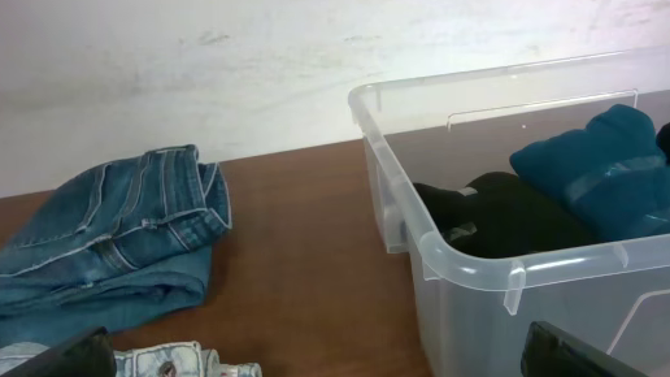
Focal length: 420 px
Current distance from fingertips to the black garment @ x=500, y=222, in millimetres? 252
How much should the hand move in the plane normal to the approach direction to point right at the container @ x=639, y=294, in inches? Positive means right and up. (+5.7, -2.0)
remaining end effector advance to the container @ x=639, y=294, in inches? 3.1
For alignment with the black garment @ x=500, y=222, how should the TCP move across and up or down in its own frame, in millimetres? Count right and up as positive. (+131, -81)
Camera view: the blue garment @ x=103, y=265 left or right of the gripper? left
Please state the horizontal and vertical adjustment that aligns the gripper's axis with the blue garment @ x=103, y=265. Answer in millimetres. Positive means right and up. (-178, -128)
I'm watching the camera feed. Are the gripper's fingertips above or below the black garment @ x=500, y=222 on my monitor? below
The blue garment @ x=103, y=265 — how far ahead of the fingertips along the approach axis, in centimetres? 21.1
